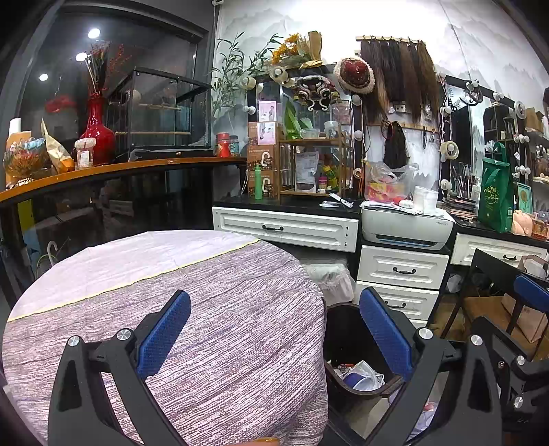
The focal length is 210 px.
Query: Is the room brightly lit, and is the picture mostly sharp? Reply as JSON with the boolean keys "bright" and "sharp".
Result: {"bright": true, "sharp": true}
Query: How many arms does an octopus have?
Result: An octopus has eight arms.
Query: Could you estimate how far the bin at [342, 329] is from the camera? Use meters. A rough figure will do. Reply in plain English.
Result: That's 0.59 m.
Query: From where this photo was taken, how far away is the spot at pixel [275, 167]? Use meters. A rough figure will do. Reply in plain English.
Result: 1.22 m from the camera.
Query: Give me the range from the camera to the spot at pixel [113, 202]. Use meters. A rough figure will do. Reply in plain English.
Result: It's about 1.78 m away.
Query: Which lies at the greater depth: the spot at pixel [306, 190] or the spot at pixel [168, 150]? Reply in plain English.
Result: That's the spot at pixel [306, 190].
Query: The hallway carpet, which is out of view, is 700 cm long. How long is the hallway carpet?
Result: The hallway carpet is 700 cm long.
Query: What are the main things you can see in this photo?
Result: There is a large cloth-covered surface, a black bin, white drawers, hanging hair pieces, a red vase, a green bag, a dark chair and black gripper parts with blue pads.
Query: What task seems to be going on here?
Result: No clear task is under way, as the blue-padded grippers are open and don't appear to be holding anything.
